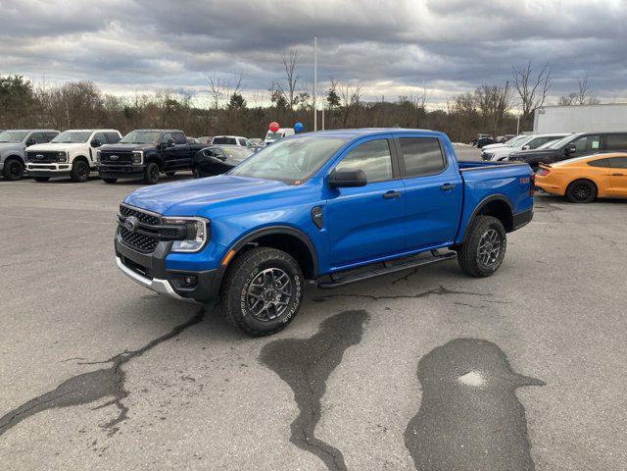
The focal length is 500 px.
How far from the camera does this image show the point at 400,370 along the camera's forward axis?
3797 millimetres

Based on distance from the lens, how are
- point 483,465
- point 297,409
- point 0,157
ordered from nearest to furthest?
point 483,465 → point 297,409 → point 0,157

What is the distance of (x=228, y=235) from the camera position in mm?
4066

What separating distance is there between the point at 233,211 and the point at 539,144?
19823 mm

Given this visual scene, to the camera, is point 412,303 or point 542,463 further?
point 412,303

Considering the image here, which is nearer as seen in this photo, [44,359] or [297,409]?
[297,409]

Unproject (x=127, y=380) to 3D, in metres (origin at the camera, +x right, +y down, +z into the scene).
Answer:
(-1.34, 1.04, 3.64)

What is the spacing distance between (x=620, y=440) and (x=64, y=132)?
20.9 m

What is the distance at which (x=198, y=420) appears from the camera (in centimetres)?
313

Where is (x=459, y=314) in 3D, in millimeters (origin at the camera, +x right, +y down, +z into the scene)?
(1454, 783, 5000)

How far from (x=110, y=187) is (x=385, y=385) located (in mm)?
15651

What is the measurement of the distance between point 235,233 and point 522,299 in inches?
129

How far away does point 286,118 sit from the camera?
48.0 meters

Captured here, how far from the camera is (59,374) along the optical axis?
371 centimetres

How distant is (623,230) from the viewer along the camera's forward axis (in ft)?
31.6

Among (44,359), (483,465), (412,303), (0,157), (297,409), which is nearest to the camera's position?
(483,465)

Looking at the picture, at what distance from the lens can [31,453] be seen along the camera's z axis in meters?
2.79

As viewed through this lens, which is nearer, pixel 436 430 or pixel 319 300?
pixel 436 430

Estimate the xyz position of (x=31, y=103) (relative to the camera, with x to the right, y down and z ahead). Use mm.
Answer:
(-24299, -11368, 43438)

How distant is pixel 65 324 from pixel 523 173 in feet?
18.6

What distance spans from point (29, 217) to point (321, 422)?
393 inches

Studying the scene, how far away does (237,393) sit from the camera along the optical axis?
345 cm

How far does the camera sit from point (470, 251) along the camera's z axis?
6.05 m
